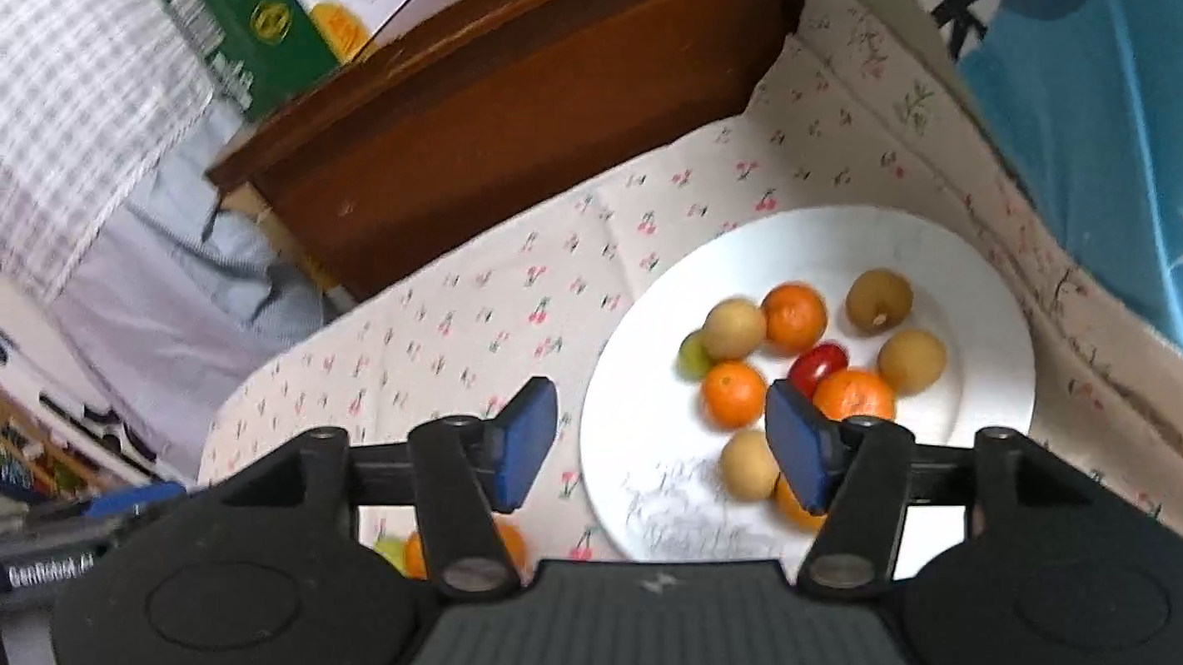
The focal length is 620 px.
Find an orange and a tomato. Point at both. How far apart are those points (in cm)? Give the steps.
Orange: at (792, 308), depth ≈ 26.1 cm
Tomato: at (825, 356), depth ≈ 24.9 cm
Difference in the image plane ≈ 2.3 cm
Depth difference = 26.1 − 24.9 = 1.2 cm
Straight-line distance = √(difference in the image plane² + depth difference²) = √(2.3² + 1.2²) = 2.6 cm
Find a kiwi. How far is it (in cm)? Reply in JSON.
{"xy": [881, 296], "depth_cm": 25.1}
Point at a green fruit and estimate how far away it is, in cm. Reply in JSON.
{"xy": [691, 360], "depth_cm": 27.5}
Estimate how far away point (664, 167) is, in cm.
41.5
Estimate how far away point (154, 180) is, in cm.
52.3
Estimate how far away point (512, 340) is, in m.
0.365
